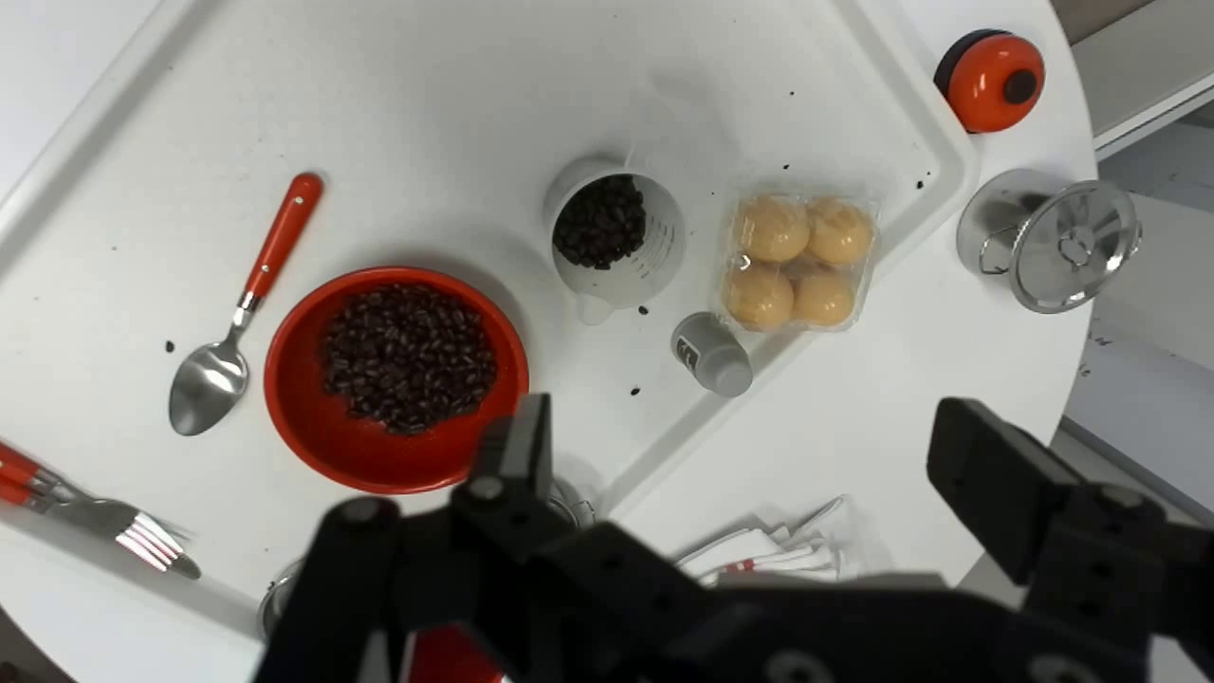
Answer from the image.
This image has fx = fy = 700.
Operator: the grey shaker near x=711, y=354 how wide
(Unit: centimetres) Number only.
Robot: 4.3
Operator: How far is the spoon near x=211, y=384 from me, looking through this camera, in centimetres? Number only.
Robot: 47.3
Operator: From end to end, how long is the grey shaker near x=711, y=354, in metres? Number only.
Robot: 0.074
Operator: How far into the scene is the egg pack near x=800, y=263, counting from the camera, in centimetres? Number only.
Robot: 50.2
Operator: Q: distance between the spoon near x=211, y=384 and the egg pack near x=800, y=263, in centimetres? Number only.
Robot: 41.9
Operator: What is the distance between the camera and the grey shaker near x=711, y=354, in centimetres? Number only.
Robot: 50.4
